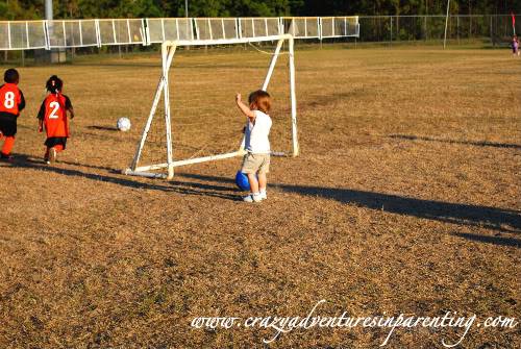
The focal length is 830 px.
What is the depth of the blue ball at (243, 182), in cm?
963.3
